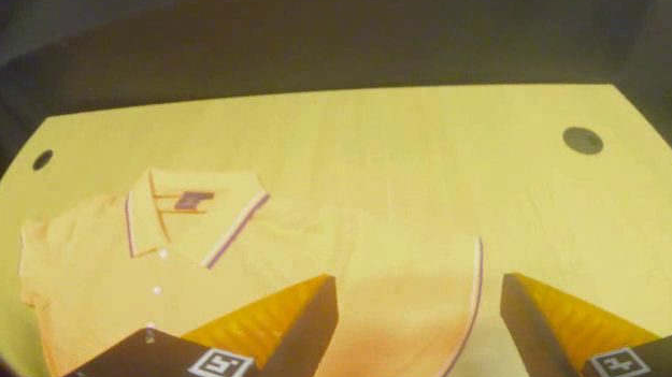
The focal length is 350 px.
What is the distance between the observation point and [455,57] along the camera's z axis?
1.402ft

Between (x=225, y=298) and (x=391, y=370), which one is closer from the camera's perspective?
(x=391, y=370)

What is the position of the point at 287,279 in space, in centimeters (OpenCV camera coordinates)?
(-4.5, 8.9, 28.9)

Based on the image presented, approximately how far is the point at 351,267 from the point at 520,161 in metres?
0.23

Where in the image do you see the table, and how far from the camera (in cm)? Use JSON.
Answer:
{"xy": [400, 163], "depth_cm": 37.8}

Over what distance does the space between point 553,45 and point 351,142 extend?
0.33 m

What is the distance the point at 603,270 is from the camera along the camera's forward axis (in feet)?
0.76

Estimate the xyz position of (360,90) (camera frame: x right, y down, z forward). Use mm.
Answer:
(34, -164, 495)

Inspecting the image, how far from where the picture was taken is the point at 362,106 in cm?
46.8

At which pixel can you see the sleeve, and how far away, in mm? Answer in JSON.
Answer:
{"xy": [432, 315], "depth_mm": 243}

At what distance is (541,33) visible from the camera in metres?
0.37

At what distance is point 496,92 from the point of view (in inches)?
17.58

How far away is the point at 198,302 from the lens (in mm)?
276

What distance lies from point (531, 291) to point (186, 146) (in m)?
0.45

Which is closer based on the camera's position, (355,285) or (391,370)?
(391,370)

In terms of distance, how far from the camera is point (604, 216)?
10.57 inches

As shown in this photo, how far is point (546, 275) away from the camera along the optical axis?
0.24 meters

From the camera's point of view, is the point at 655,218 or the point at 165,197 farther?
the point at 165,197

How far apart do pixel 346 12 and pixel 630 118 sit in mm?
444
